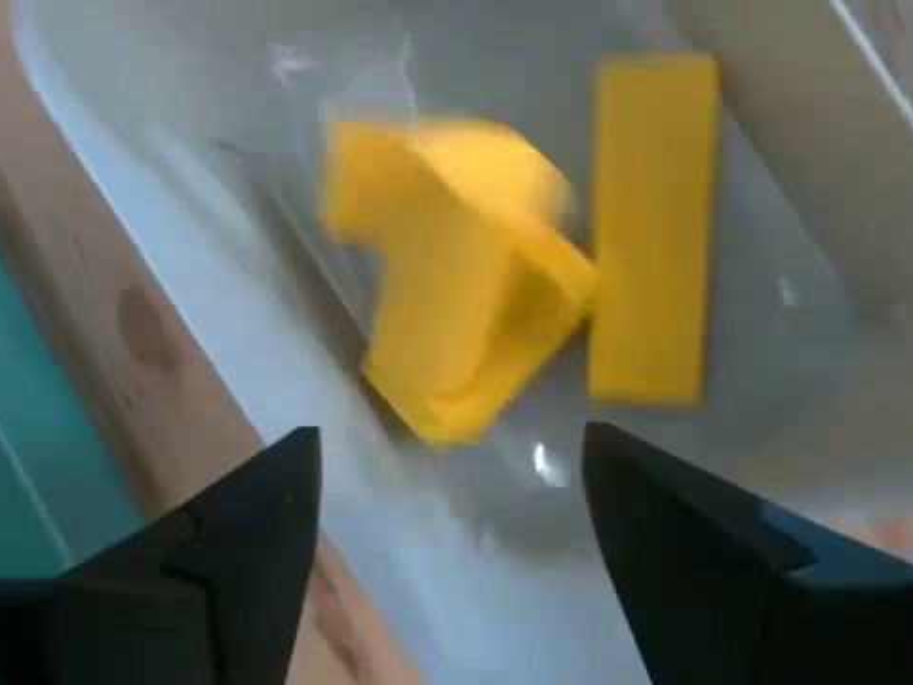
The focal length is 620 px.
<question>Looking at the image, is the yellow bar situated on the gripper's left or right? Format: JSON</question>
<answer>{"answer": "right"}</answer>
<question>If the end effector travels 110 millimetres straight along where it's pointed, does it stop short of the yellow bar? Format: JSON</question>
<answer>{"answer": false}</answer>
<question>Figure out if the end effector must move up or down in its own image frame to point at the yellow bar. Format: JSON</question>
<answer>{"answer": "up"}</answer>
